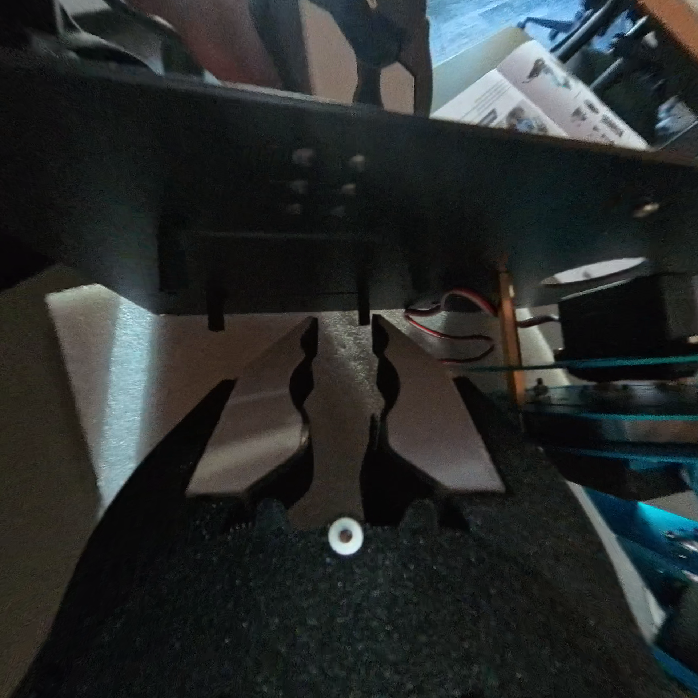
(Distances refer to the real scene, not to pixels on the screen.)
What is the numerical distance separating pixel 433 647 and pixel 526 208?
0.107 m

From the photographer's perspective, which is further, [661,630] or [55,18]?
[55,18]

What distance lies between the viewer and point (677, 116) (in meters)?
1.079

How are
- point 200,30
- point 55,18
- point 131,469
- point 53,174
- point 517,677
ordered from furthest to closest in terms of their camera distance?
point 55,18
point 200,30
point 131,469
point 53,174
point 517,677

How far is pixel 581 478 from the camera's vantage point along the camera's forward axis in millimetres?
109

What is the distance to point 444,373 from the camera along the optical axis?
96 mm

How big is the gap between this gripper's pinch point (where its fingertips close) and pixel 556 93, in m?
0.409

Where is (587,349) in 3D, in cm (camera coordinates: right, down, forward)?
(10.3, 0.0, 12.6)

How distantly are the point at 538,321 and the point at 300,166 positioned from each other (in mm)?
147

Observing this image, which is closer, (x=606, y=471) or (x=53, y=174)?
(x=53, y=174)

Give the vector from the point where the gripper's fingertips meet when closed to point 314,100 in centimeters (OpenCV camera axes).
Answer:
(-0.5, -2.7, -10.3)

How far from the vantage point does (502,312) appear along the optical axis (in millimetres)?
132

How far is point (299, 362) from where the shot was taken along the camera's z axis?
0.330 ft

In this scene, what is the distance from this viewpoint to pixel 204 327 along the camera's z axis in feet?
0.478

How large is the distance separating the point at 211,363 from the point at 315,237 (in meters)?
0.085

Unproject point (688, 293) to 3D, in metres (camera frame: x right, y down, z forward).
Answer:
(0.120, -0.020, 0.103)

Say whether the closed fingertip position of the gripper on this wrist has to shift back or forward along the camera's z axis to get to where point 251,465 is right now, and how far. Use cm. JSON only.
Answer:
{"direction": "back", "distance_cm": 8.5}

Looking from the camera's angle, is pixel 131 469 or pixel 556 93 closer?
pixel 131 469

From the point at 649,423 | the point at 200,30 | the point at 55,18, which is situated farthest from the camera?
the point at 55,18

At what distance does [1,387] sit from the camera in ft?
0.385

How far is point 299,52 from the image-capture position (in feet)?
0.332

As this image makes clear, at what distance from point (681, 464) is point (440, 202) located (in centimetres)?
11.8

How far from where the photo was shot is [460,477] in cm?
6.5

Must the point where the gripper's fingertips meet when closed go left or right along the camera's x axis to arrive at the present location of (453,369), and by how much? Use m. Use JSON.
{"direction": "right", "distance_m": 0.065}

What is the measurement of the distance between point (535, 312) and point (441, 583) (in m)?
0.226

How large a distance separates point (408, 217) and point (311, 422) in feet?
0.336

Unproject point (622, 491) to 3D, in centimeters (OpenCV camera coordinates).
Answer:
(9.3, 4.8, 9.9)
